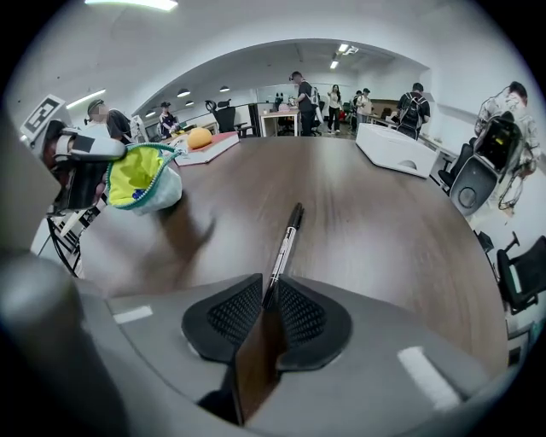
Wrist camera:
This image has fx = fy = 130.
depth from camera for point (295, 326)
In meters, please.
From the look of it, point (295, 326) is 0.08 m from the camera.

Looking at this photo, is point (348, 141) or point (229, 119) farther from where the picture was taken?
Of the pair point (348, 141) and point (229, 119), the one farther out is point (229, 119).

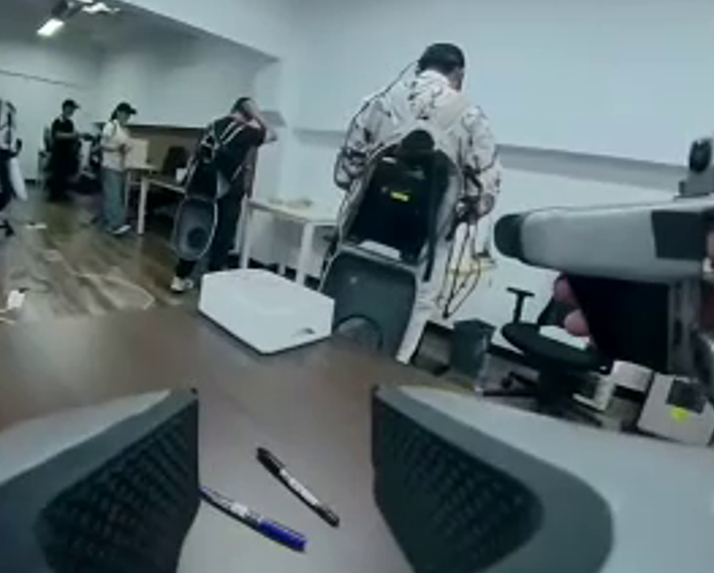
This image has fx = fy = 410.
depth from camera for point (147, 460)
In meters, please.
From the look of it, point (147, 460) is 0.08 m from the camera.

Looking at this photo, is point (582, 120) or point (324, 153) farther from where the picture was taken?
Of the pair point (582, 120) and point (324, 153), the one farther out is point (324, 153).

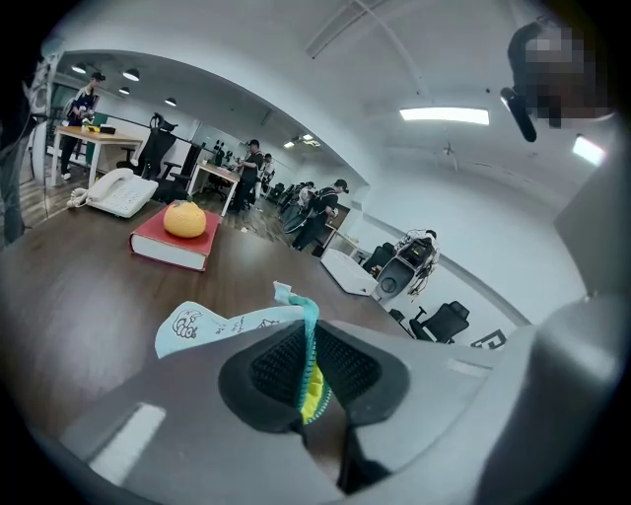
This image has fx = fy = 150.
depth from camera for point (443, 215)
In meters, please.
From the look of it, point (443, 215) is 2.10 m from the camera.

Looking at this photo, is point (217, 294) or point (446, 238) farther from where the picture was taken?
Of the pair point (217, 294) and point (446, 238), the one farther out is point (446, 238).

